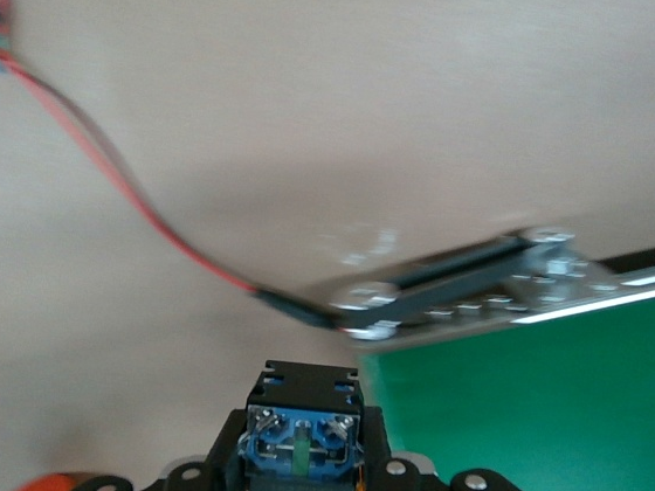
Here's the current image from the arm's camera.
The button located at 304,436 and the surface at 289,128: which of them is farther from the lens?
surface at 289,128
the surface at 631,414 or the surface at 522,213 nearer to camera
surface at 631,414
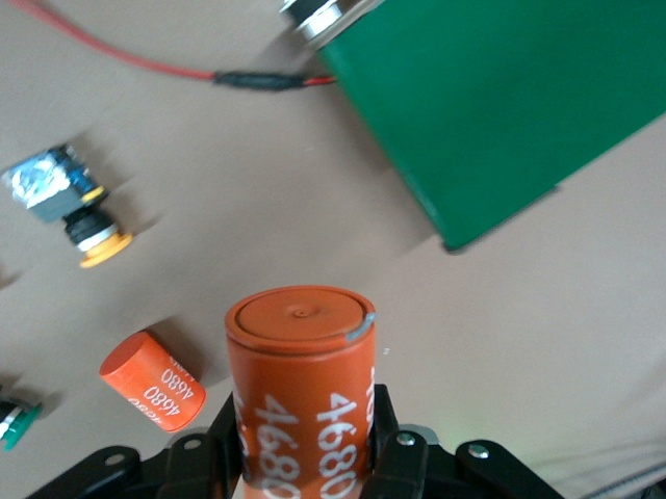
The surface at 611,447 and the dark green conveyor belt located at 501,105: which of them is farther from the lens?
surface at 611,447
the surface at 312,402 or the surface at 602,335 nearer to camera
surface at 312,402
